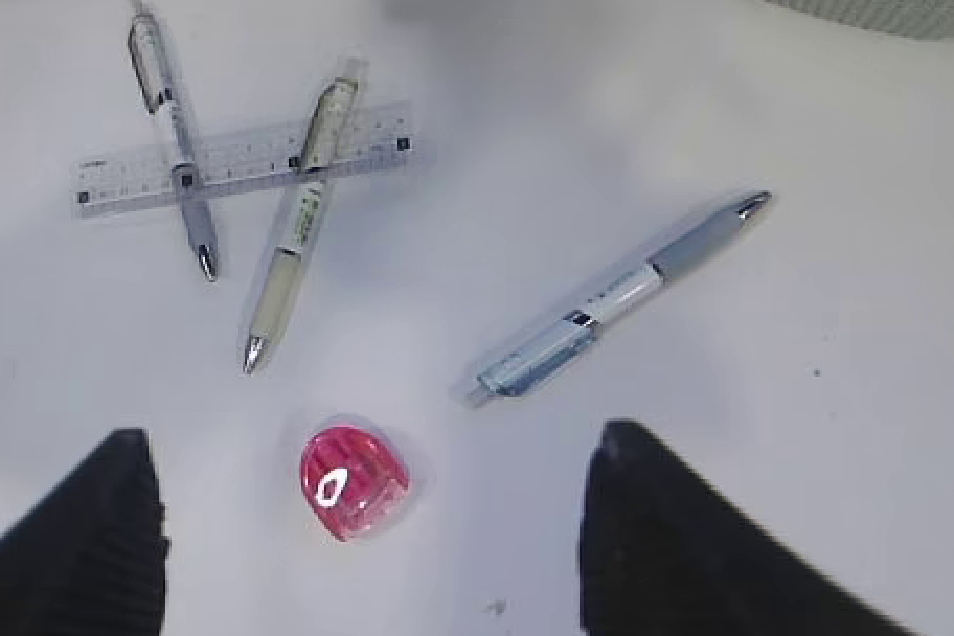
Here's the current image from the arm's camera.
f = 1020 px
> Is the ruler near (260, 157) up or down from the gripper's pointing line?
Down.
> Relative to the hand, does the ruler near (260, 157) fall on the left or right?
Left.
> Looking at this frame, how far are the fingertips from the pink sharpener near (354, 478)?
Approximately 29.2 centimeters.
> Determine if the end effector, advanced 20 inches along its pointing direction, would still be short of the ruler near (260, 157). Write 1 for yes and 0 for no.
0
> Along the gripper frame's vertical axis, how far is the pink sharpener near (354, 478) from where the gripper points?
Down by 18.1 centimeters.
